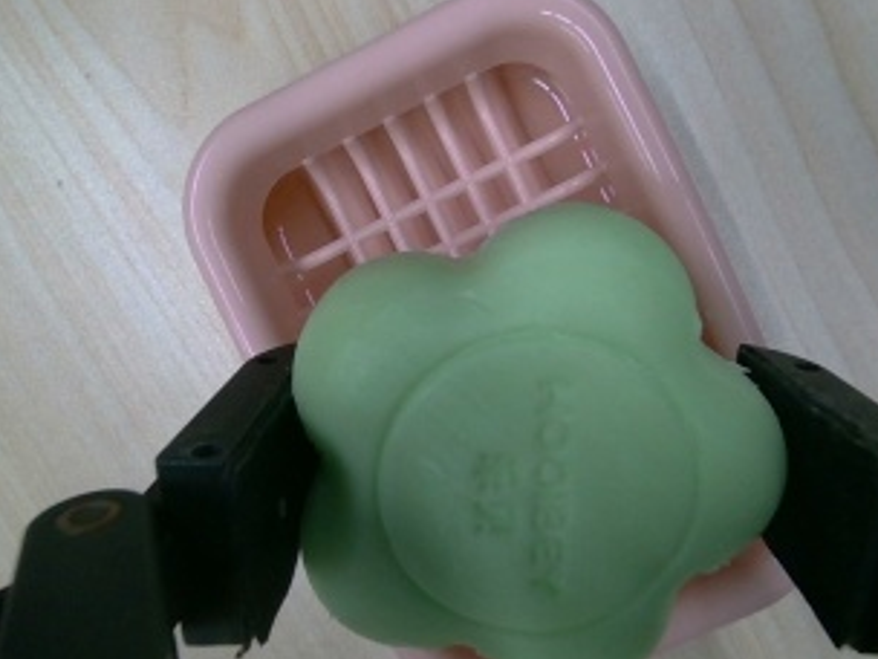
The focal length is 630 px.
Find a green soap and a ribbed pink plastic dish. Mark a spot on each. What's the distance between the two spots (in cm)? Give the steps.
Green soap: pixel (547, 443), depth ≈ 6.2 cm
Ribbed pink plastic dish: pixel (480, 119), depth ≈ 12.1 cm
Difference across the image ≈ 5.2 cm
Depth difference = 12.1 - 6.2 = 5.9 cm
Distance = √(difference across the image² + depth difference²) = √(5.2² + 5.9²) = 7.9 cm
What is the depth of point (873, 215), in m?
0.136
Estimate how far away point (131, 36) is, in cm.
14.2
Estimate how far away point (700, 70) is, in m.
0.135
